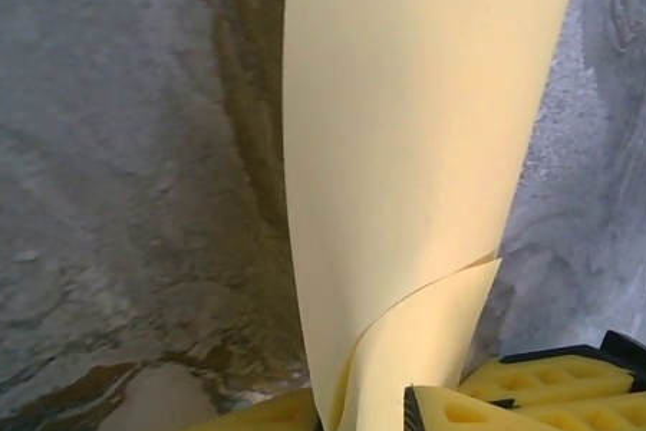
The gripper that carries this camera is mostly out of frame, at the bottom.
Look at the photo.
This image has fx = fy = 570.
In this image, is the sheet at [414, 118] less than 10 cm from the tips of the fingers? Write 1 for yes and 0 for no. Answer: 1
